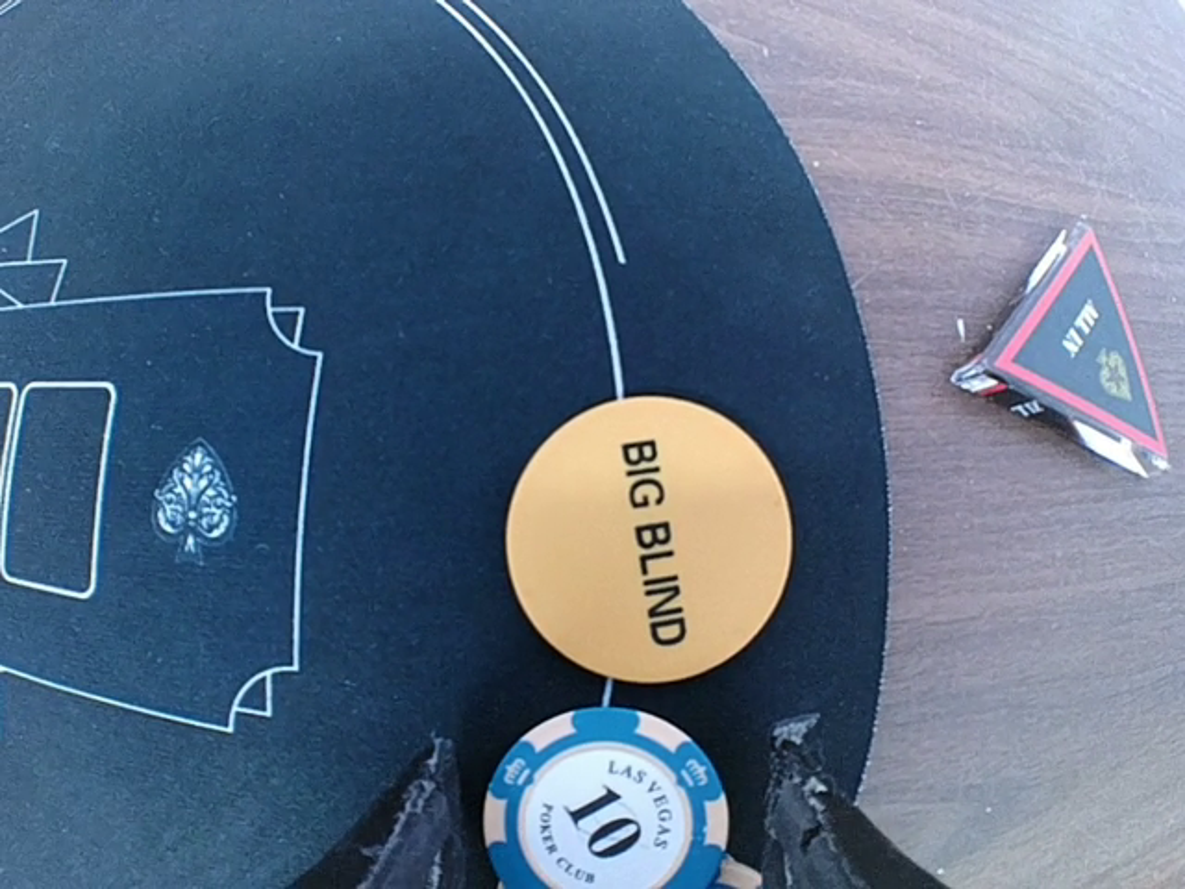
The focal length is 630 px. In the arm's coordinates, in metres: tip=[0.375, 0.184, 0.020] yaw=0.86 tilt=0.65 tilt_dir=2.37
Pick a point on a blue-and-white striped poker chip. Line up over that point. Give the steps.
Blue-and-white striped poker chip: pixel (606, 797)
Spot straight below the gripper: (611, 776)
Gap right in the picture ≈ -0.002 m
Gap up in the picture ≈ -0.001 m
Picture right, in the arm's axes = (cos(yaw), sin(yaw)) = (cos(0.86), sin(0.86)) = (0.652, 0.758)
Picture up, in the arm's axes = (-sin(yaw), cos(yaw)) = (-0.758, 0.652)
Move = gap right * picture right + gap up * picture up = -0.002 * (0.652, 0.758) + (-0.001) * (-0.758, 0.652) = (-0.001, -0.002) m
Goal = tip + move = (0.375, 0.184) + (-0.001, -0.002) = (0.374, 0.182) m
Length of the move = sqrt((-0.001)^2 + (-0.002)^2) = 0.002 m
Lined up to begin with (within 0.02 m)? 0.002 < 0.02, so yes
